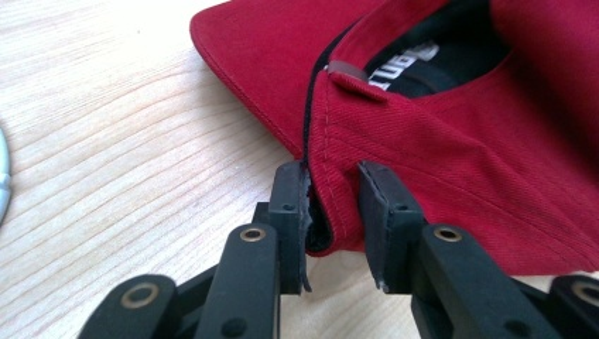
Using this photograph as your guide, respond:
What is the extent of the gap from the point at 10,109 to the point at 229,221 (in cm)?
11.6

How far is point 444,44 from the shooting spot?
17.8cm

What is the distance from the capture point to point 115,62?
0.162 m

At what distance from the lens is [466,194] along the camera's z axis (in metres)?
0.111

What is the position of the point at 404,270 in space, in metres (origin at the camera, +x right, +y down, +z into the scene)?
(0.026, 0.025, 0.075)

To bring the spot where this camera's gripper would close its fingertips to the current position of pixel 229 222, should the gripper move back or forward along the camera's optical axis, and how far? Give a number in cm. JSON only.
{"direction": "forward", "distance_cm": 2.0}

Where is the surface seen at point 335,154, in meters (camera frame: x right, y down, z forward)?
(0.012, -0.005, 0.107)

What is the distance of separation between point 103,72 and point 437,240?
174 mm

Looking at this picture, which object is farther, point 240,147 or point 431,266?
point 240,147

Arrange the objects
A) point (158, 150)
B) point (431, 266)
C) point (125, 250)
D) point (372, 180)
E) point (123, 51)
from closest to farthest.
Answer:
point (431, 266), point (372, 180), point (125, 250), point (158, 150), point (123, 51)

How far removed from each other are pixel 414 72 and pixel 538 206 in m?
0.089

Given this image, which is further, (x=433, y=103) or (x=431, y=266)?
(x=433, y=103)

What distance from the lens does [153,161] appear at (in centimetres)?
13.7

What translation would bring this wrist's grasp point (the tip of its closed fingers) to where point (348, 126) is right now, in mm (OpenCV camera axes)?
(13, -11, 2)

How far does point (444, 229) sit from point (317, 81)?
7.6cm

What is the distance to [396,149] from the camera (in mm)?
113

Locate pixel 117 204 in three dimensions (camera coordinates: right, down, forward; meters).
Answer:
(-0.075, 0.014, 0.126)

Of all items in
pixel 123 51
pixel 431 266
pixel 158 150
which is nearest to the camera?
pixel 431 266

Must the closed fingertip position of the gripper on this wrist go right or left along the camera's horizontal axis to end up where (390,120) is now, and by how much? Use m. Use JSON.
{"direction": "right", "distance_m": 0.028}

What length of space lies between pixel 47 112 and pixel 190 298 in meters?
0.135

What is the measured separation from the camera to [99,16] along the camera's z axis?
0.178m

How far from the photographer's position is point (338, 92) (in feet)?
0.380

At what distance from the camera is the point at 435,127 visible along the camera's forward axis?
111mm

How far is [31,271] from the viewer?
0.110m

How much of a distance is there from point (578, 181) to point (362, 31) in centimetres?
12.0

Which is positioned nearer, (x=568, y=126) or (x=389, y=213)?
(x=389, y=213)

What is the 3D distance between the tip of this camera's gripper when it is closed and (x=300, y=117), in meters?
0.025
